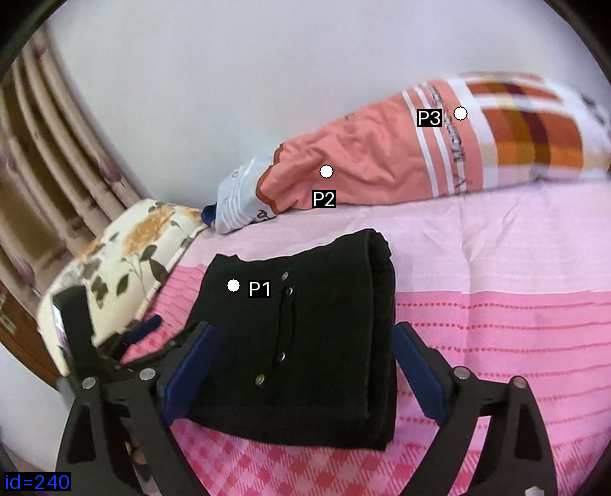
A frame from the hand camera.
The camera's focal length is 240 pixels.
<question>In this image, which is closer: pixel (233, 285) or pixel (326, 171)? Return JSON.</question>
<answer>{"answer": "pixel (233, 285)"}</answer>
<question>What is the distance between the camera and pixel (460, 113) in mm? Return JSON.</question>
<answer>{"answer_mm": 197}</answer>
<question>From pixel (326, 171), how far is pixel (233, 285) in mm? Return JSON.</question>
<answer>{"answer_mm": 210}</answer>
